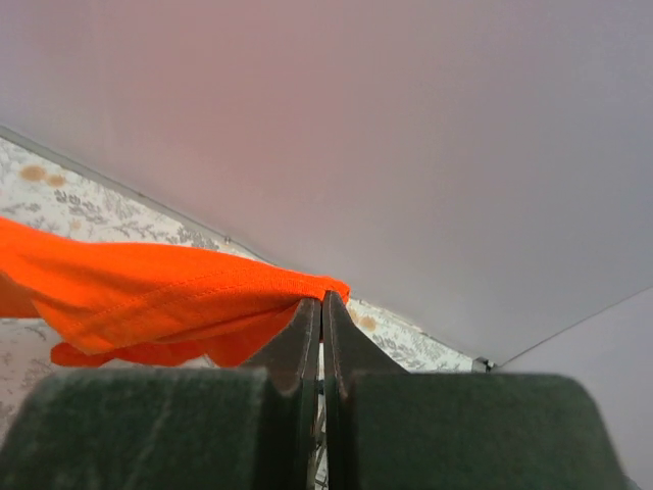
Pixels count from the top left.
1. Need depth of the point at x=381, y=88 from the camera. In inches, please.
Roughly 18.6 inches from the viewpoint.
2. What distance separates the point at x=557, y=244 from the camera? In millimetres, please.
Somewhere near 540 millimetres.
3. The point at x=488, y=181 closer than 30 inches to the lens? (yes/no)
yes
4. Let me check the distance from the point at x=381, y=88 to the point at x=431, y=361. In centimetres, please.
About 48.4 centimetres.
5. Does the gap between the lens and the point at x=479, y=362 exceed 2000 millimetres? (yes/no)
no
